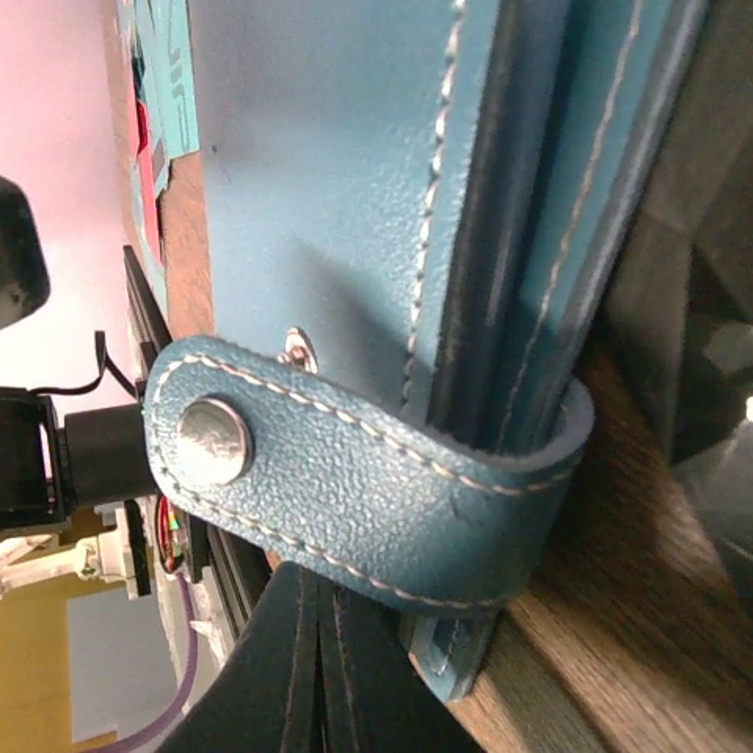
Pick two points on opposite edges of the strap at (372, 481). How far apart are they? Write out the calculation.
Real size ≈ 4.5 cm
Endpoints: (149, 455), (559, 504)
Apparent size = √((559 − 149)² + (504 − 455)²) = 413 px
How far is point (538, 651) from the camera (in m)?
0.076
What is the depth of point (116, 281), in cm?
66.8
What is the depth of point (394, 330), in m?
0.064
